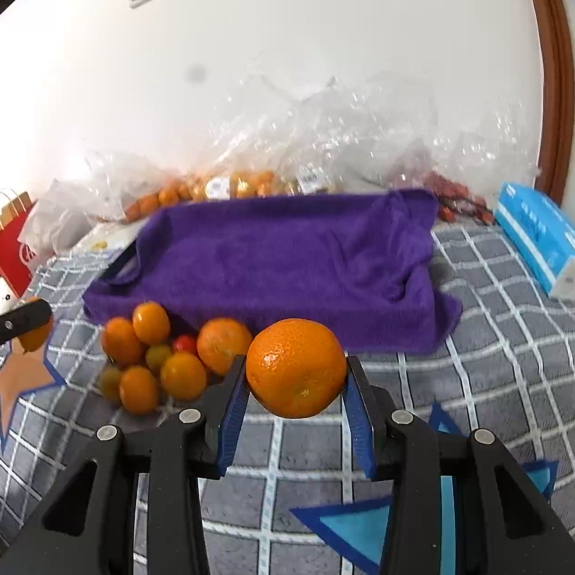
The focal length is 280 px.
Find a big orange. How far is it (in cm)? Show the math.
Pixel: (296, 363)
Endpoints: (253, 394), (338, 342)
Size in the image = sqrt((338 - 253)**2 + (394 - 342)**2) = 100 px
True size ~ 3.7 cm
Depth = focal length * true size / size in the image = 280 * 3.7 / 100 = 10.4 cm
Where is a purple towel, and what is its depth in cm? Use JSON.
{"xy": [342, 262], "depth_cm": 27.7}
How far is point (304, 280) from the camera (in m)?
0.267
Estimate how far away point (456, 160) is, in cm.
36.7
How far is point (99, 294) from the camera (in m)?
0.250
